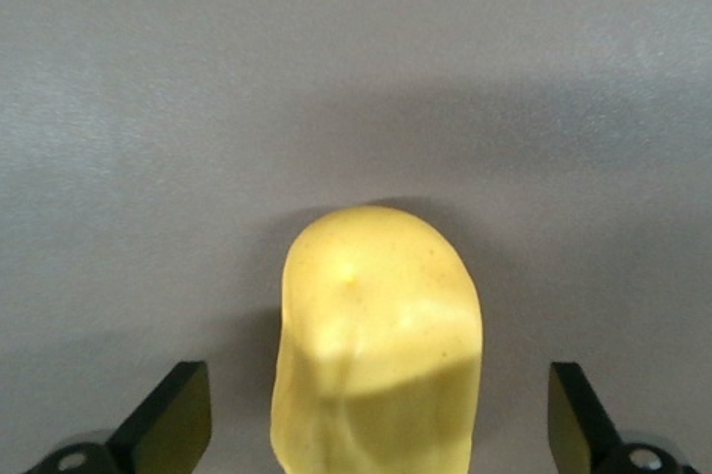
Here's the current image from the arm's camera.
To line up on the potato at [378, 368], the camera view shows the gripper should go up.
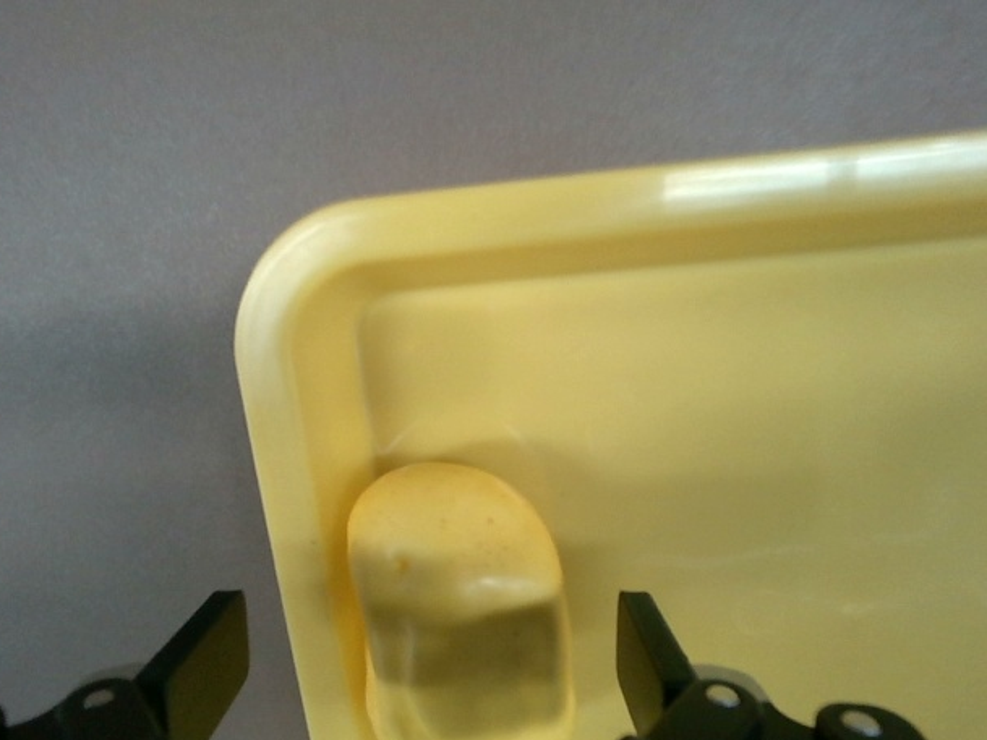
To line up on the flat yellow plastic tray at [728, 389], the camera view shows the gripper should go up.
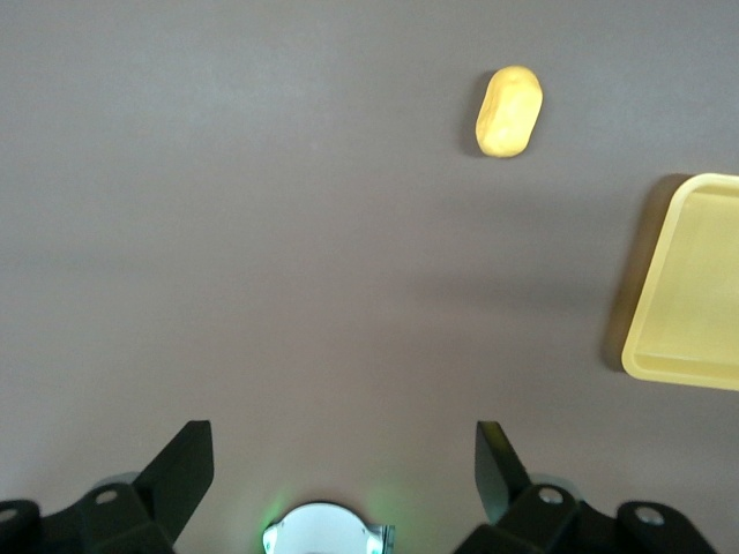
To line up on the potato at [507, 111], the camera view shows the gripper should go up.
